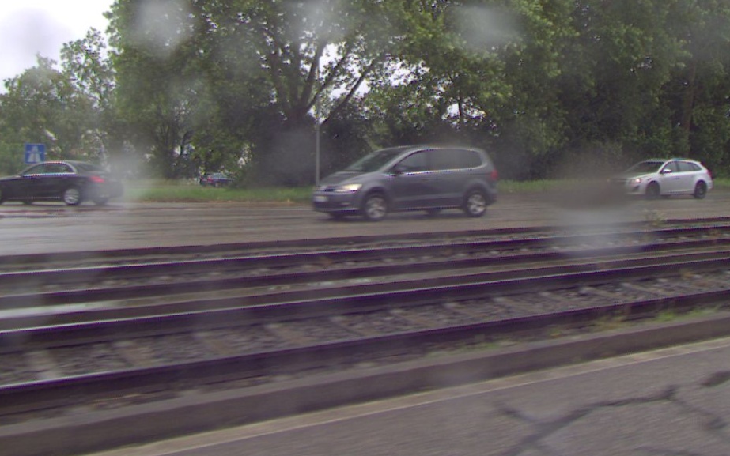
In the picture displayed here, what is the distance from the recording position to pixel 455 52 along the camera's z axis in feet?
94.9

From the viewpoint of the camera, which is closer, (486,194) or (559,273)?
(559,273)

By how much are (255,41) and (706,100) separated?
32.4 m

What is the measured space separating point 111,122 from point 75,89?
4616mm

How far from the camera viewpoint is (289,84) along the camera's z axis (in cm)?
3536

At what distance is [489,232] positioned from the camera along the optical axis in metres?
13.5

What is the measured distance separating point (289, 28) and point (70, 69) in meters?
53.2

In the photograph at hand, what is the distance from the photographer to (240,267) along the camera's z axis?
10.1 meters

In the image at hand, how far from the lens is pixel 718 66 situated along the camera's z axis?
40191mm

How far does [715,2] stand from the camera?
129 feet

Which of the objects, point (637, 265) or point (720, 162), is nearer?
point (637, 265)

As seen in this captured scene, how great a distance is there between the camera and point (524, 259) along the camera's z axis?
10.9 metres

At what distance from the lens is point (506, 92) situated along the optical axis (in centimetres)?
3257

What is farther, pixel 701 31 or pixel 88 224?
pixel 701 31

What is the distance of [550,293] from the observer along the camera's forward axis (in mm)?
8549

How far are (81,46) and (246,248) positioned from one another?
72.2 meters

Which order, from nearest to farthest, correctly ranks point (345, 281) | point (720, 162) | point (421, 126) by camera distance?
point (345, 281) < point (421, 126) < point (720, 162)

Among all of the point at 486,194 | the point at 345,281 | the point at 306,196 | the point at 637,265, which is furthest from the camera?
the point at 306,196

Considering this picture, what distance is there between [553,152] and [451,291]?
111ft

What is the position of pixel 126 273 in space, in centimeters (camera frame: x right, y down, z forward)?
(-288, 52, 940)

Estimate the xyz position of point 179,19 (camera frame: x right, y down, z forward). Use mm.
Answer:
(-7291, -7864, 29775)

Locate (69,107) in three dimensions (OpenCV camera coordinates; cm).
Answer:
(-2813, -1089, 7211)

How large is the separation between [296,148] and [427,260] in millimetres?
24742
